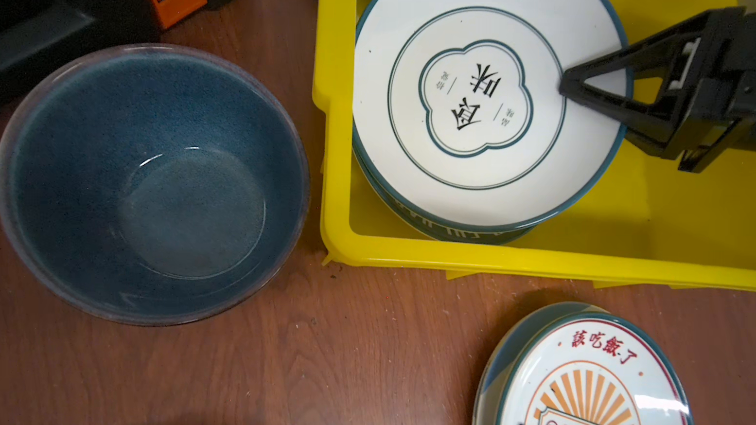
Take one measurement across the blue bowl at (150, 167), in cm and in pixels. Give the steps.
Physical span: about 13.7 cm
Opposite edges: (151, 44), (151, 324)
Span in the image = 324 - 44 = 280 px
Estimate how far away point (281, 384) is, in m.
0.229
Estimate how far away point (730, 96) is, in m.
0.174
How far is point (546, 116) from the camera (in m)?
0.249
